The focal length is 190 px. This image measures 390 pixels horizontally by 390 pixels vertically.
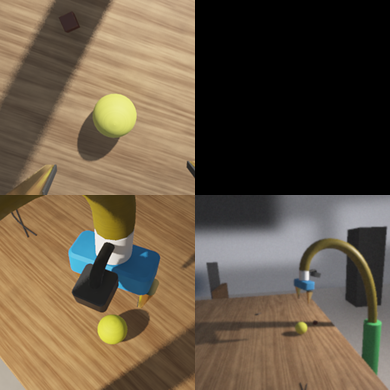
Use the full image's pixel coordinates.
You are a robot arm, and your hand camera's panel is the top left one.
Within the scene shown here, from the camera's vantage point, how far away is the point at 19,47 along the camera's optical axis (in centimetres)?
27.9

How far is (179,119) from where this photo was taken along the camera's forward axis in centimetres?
28.9

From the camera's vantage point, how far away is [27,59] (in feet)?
0.927

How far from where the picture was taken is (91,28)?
10.45 inches

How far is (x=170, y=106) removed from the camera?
28.5 cm

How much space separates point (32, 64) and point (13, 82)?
41 millimetres

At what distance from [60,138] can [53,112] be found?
0.149 feet

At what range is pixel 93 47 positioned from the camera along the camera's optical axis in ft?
0.891

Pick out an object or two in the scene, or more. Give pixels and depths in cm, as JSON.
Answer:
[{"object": "ball", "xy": [114, 115], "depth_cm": 23.2}, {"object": "cube", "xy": [69, 22], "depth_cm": 24.7}]

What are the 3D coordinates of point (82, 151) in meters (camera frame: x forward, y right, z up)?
(0.314, -0.024, -0.090)

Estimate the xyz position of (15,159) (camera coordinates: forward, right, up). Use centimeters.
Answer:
(32.6, -13.8, -10.5)

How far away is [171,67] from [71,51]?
0.149 m

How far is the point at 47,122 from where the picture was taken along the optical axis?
1.002 feet

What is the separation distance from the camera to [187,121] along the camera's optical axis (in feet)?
0.947

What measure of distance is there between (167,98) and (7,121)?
25.4cm
